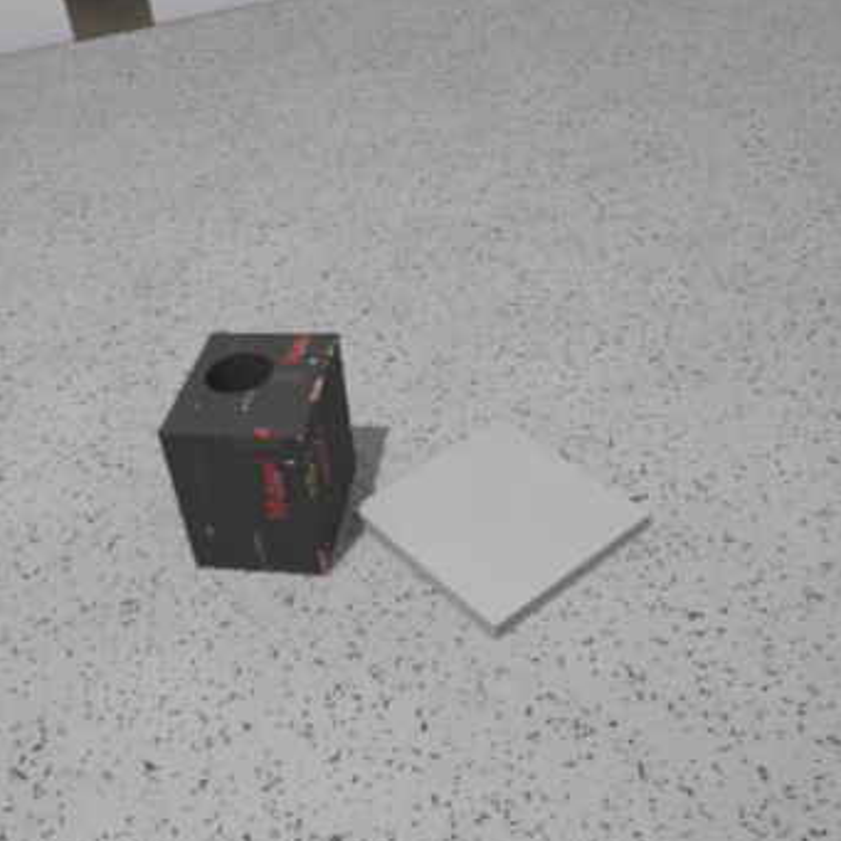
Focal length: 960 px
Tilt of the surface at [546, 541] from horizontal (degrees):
0 degrees
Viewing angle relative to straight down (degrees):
52 degrees
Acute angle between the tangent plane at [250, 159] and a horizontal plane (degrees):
0 degrees
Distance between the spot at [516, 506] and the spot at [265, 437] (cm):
10.6 centimeters
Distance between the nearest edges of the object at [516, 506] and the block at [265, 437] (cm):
0.5 centimeters
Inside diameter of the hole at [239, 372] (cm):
2.6 centimeters
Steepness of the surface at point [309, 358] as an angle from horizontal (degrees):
0 degrees
